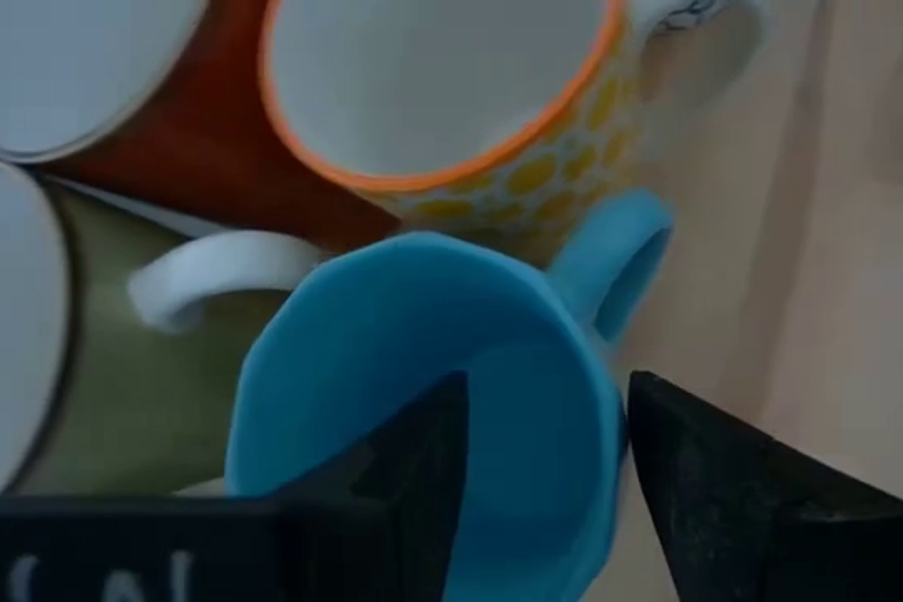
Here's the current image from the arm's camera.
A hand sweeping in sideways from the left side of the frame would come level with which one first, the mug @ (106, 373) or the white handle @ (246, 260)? the mug
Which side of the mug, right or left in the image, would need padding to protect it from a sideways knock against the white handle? right
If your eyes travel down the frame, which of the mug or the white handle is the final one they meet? the mug
